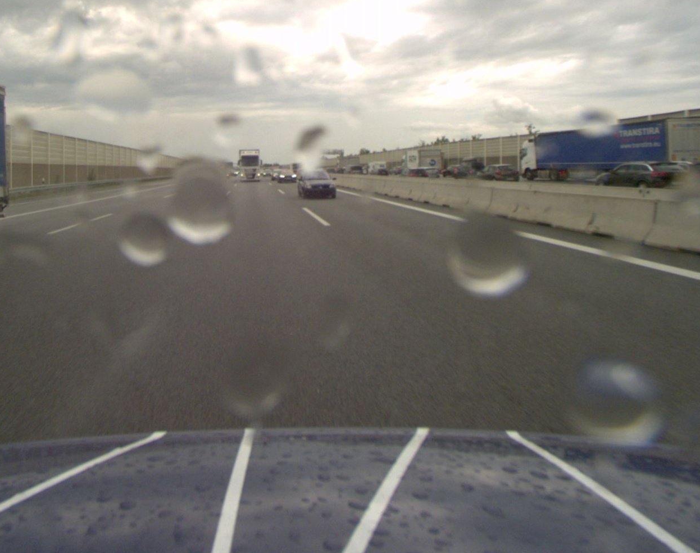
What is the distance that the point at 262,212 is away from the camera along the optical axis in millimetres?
18800

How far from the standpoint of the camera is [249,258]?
939 cm

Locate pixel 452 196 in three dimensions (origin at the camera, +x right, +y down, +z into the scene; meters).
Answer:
(3.35, -2.83, 18.61)

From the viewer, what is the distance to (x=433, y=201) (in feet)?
66.1

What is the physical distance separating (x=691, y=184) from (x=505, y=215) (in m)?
13.2

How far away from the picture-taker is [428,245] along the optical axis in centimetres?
1098

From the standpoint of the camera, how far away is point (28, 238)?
1191cm

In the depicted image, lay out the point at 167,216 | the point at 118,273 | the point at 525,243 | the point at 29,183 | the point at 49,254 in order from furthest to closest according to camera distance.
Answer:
1. the point at 29,183
2. the point at 167,216
3. the point at 525,243
4. the point at 49,254
5. the point at 118,273

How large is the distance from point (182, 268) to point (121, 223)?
8409mm

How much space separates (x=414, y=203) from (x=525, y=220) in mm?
8224

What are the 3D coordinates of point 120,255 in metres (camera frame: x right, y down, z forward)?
(-4.55, -0.34, 9.51)

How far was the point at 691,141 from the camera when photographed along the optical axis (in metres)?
32.7

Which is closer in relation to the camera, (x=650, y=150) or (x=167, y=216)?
(x=167, y=216)

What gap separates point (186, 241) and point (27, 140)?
37237 mm

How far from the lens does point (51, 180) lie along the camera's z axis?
4352 cm

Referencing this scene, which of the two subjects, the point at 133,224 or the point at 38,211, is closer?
the point at 133,224

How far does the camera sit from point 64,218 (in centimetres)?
1708

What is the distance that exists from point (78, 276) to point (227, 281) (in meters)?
2.51

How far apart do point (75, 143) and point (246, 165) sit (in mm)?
20210

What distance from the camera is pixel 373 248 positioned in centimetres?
1055

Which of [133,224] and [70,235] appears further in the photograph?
[133,224]

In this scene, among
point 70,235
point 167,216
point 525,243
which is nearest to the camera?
point 525,243

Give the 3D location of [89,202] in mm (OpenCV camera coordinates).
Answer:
(-14353, -3791, 25702)
